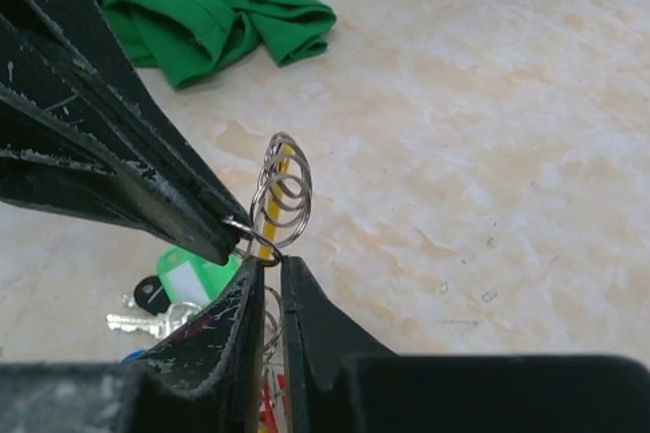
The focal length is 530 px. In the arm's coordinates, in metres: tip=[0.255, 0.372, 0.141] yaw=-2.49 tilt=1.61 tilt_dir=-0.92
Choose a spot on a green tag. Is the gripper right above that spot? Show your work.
Green tag: pixel (192, 279)
Spot straight below the gripper: (264, 425)
Error right in the image ≈ -0.039 m
Error up in the image ≈ 0.060 m
Image right, in the arm's axes = (cos(yaw), sin(yaw)) = (cos(-2.49), sin(-2.49)) = (-0.795, -0.606)
Image up, in the arm's axes = (-sin(yaw), cos(yaw)) = (0.606, -0.795)
Move = error right * image right + error up * image up = -0.039 * (-0.795, -0.606) + 0.060 * (0.606, -0.795) = (0.067, -0.024) m
Target = tip + move = (0.255, 0.372) + (0.067, -0.024) = (0.322, 0.348) m
Distance to move = sqrt(0.067^2 + (-0.024)^2) = 0.071 m
Lined up (within 0.02 m)? 0.071 >= 0.02, so no
